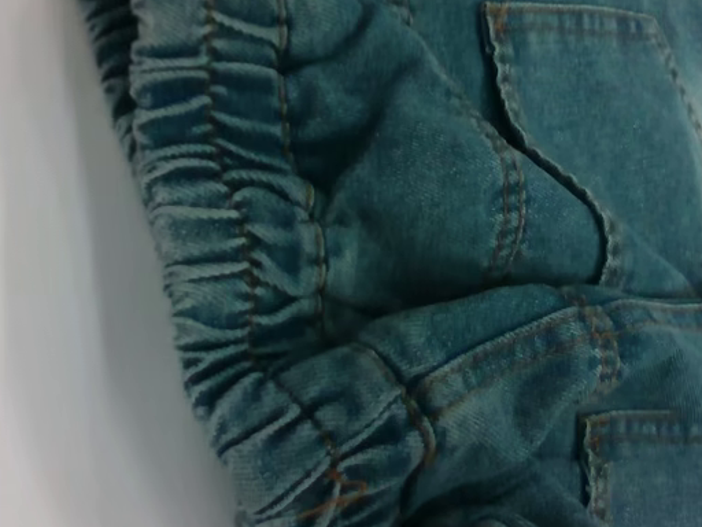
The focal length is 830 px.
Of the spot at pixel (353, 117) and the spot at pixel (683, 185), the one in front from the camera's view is the spot at pixel (353, 117).
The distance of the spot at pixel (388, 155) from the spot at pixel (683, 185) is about 14.0 centimetres.
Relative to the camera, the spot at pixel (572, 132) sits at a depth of 28.1 centimetres.
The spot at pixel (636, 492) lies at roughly 25.1 centimetres from the camera.
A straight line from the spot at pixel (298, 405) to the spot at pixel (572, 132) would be 14.8 centimetres long.
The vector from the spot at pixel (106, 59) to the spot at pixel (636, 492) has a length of 19.1 centimetres.
